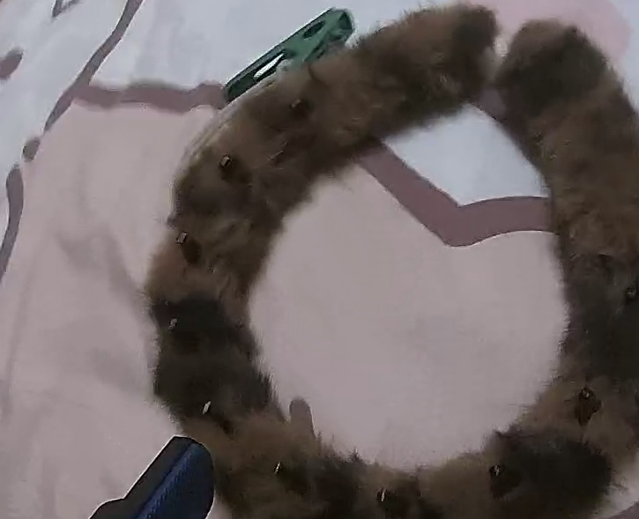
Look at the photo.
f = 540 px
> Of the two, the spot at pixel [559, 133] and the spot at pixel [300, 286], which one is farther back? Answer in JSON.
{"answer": "spot at pixel [300, 286]"}
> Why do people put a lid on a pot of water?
A lid traps heat, so the water boils faster.
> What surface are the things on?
Pink and white printed fabric
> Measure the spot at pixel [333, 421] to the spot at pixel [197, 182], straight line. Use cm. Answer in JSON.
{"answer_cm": 7.7}
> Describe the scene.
A brown and black furry loop with a gap at its top lies on pink and white printed fabric. A green clip-like object sits near its upper left. A dark blue and black gripper tip shows at the lower left.
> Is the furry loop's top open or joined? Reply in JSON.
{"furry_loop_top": "open"}
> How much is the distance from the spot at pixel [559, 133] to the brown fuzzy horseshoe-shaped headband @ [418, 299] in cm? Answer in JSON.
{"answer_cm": 6.0}
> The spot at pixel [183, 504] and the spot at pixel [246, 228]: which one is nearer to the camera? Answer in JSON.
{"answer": "spot at pixel [183, 504]"}
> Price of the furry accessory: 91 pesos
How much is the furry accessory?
The furry accessory costs 91 pesos.
